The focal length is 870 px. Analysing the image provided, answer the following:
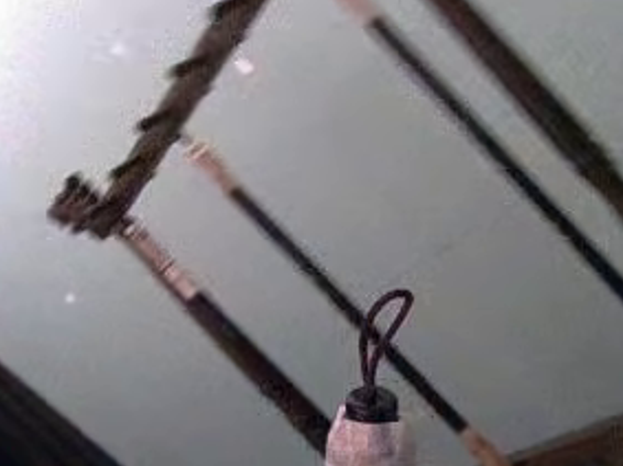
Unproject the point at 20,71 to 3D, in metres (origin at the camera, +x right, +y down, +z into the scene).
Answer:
(-0.246, -0.136, 0.743)

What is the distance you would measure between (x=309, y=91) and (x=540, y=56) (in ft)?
0.539

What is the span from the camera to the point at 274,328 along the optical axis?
2.480 ft

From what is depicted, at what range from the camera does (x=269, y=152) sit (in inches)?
24.80

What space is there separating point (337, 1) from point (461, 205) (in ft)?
0.492

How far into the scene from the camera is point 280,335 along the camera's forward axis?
75.6cm

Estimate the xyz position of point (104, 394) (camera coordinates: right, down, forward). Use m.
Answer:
(-0.245, 0.193, 1.023)

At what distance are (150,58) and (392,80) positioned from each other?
0.664 feet

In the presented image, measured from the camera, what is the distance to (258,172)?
65.0cm

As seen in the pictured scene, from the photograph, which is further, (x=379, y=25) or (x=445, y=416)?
(x=445, y=416)

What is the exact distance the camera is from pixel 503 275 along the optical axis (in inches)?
22.70

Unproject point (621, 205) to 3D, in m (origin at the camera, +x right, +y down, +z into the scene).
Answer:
(0.108, -0.009, 0.300)

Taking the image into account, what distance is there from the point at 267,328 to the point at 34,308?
36.5cm

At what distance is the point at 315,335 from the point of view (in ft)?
2.384

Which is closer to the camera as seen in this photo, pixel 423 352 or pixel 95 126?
pixel 423 352

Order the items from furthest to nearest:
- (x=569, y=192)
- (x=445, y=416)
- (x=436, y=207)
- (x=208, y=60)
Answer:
(x=436, y=207)
(x=569, y=192)
(x=445, y=416)
(x=208, y=60)

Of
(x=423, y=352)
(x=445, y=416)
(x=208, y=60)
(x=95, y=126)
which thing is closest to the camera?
(x=208, y=60)

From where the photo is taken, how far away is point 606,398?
585 millimetres

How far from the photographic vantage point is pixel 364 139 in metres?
0.575

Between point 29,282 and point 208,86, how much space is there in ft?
2.102

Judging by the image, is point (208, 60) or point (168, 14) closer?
point (208, 60)

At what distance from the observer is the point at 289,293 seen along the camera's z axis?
2.340 feet

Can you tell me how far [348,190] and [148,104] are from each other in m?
0.179
